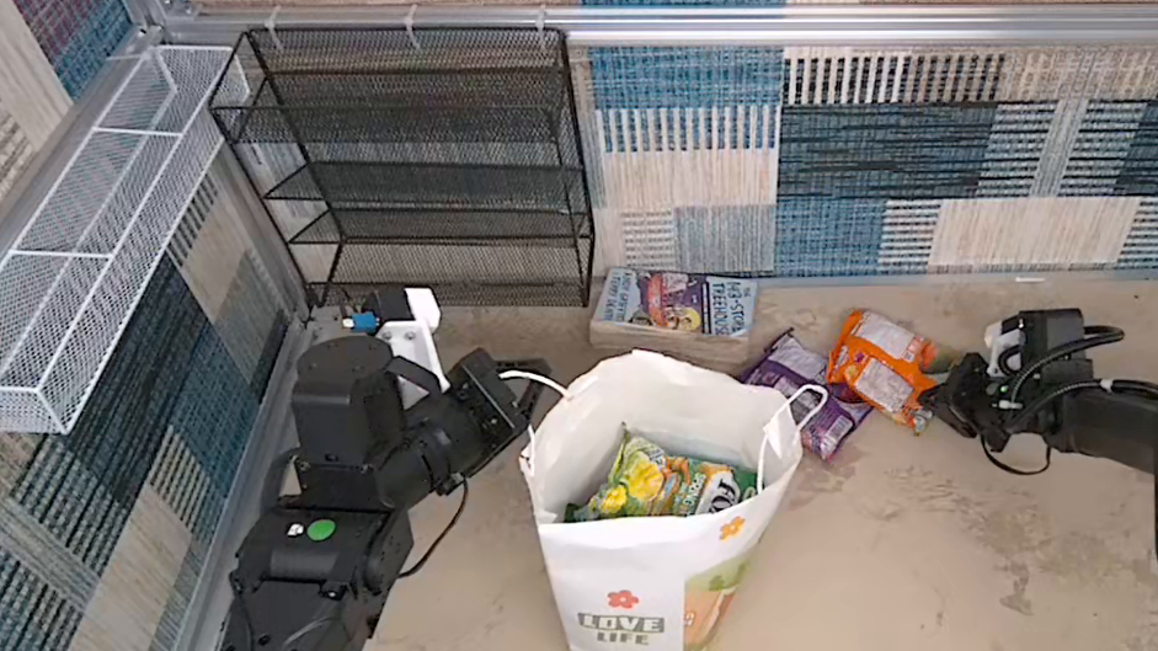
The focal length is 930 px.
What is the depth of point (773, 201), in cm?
119.6
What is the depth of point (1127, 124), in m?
1.120
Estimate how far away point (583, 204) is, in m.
1.136
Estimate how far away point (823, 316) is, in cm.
121.1
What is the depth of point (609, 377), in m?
0.801
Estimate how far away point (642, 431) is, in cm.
91.1
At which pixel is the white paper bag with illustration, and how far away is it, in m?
(661, 486), 0.847 m
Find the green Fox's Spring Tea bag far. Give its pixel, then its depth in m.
(641, 479), 0.843 m
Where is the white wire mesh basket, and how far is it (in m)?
(129, 169), 0.861 m
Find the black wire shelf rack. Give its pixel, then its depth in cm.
(358, 128), 107.2 cm
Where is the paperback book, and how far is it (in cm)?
(688, 303), 119.6 cm
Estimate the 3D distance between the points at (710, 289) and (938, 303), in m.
0.301
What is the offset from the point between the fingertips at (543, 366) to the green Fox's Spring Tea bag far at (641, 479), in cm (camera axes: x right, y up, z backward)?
7.4, -10.2, -8.3
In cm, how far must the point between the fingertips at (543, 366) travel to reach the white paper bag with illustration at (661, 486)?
16.6
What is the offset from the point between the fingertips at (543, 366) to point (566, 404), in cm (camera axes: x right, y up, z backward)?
1.5, -3.2, -2.6
